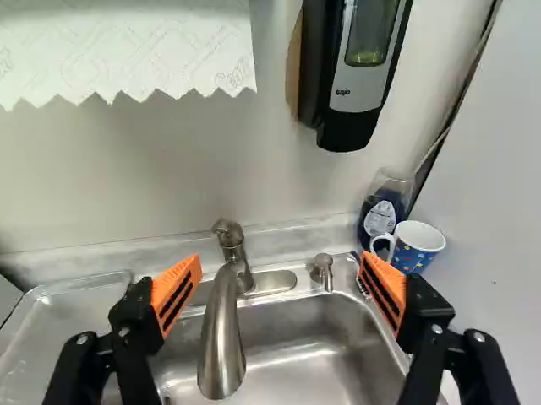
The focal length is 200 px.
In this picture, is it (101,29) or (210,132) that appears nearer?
(101,29)

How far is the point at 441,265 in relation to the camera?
410mm

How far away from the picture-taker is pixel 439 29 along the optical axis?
0.31 meters

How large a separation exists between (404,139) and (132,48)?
473 mm

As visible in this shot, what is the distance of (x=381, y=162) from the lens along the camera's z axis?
1.491 feet

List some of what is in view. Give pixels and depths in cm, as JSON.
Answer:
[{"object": "faucet", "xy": [221, 342], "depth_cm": 21.0}, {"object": "bottle", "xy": [381, 216], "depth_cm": 44.8}, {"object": "blue cup", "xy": [418, 240], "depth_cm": 39.7}]

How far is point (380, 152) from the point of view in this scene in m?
0.44

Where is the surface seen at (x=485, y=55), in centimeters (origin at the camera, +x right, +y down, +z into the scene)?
(31.8, -23.9, 29.3)

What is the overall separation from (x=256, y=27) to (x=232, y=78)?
0.21 metres

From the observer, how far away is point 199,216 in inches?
18.19

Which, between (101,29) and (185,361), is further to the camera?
(185,361)

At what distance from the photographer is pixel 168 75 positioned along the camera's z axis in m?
0.14

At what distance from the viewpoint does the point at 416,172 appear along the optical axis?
45.5cm

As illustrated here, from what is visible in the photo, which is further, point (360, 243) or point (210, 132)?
point (360, 243)

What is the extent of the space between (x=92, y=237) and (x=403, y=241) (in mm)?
663

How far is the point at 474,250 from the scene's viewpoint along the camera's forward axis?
13.49 inches

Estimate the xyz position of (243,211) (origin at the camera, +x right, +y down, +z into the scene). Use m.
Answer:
(-0.083, 0.002, 0.476)

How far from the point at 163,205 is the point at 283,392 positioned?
52.0 cm
